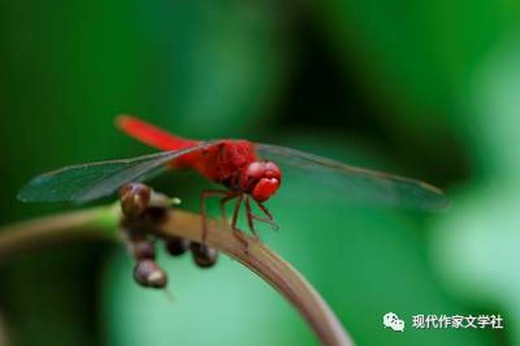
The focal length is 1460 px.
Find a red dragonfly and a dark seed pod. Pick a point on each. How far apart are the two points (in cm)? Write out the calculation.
Red dragonfly: at (226, 170), depth ≈ 23.3 cm
Dark seed pod: at (134, 199), depth ≈ 21.3 cm
Difference across the image ≈ 1.4 cm
Depth difference = 23.3 - 21.3 = 2.0 cm
Straight-line distance = √(difference across the image² + depth difference²) = √(1.4² + 2.0²) = 2.4 cm
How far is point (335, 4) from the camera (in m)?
0.337
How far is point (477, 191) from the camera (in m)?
0.319
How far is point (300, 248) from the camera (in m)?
0.309
